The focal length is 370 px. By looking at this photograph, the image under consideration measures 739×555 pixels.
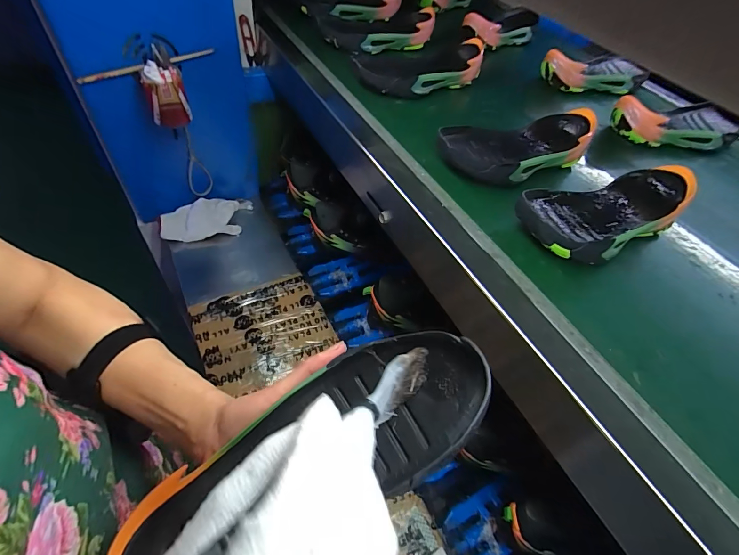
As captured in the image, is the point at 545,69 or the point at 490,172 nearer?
the point at 490,172

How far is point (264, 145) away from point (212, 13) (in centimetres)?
29.1

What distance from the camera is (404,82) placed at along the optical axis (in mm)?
581

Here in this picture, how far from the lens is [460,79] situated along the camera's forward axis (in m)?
0.632

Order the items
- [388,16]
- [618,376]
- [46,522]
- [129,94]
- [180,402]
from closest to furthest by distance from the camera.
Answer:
[46,522] → [180,402] → [618,376] → [129,94] → [388,16]

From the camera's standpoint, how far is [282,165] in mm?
968

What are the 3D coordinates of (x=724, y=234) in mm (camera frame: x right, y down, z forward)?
(517, -63, 544)

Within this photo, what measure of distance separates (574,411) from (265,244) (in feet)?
2.382

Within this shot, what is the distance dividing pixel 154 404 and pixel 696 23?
3.926 feet

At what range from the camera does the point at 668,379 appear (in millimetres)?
334

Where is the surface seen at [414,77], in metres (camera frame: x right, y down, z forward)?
(0.070, -0.313, 0.585)

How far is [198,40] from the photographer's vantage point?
29.35 inches

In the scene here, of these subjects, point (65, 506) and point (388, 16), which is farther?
point (388, 16)

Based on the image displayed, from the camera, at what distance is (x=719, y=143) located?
0.596 metres

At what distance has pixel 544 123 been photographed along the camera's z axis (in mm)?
538

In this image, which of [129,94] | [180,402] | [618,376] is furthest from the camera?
[129,94]

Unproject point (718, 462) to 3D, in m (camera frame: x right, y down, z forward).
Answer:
(0.273, 0.145, 0.292)

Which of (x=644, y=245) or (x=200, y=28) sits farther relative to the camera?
(x=200, y=28)

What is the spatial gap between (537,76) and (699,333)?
557 mm

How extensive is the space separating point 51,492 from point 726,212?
0.825 meters

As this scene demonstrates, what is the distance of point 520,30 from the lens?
2.551ft

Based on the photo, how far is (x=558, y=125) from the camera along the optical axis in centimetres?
54.2

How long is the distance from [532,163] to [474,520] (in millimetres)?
552
